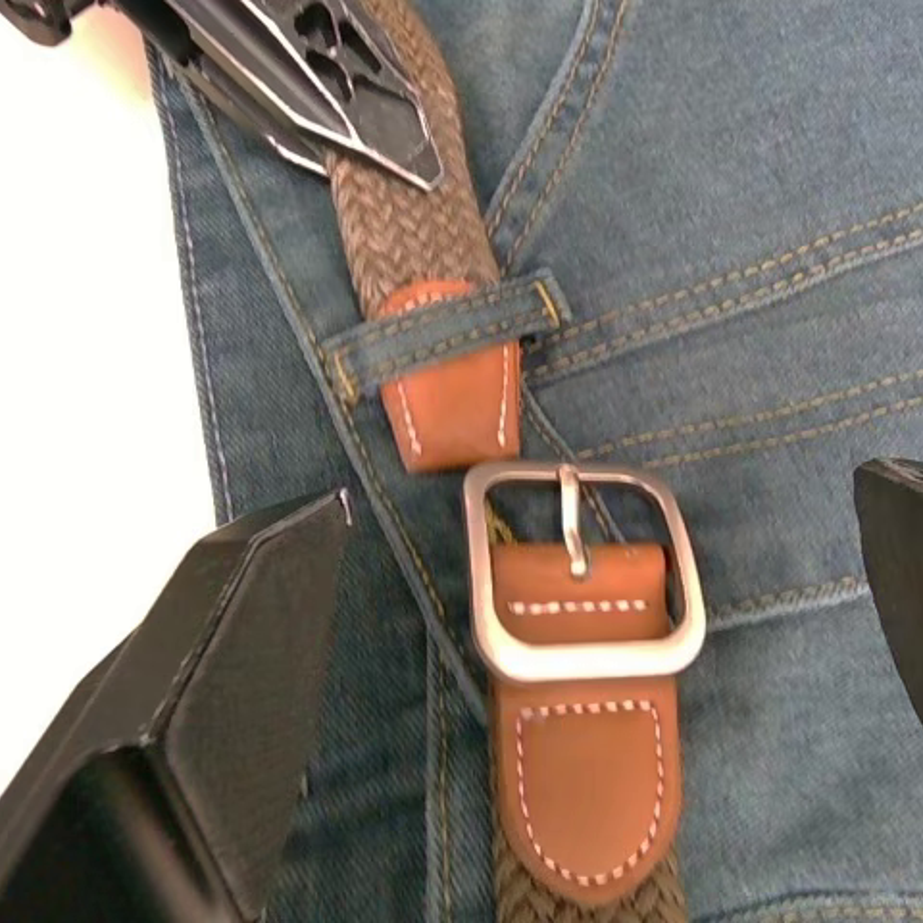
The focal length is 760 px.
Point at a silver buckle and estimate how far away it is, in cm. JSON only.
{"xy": [520, 662], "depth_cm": 11.3}
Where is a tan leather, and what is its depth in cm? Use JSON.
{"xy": [585, 750], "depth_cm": 11.5}
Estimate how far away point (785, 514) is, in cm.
14.2
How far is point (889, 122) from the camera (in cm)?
17.9
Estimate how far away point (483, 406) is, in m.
0.140
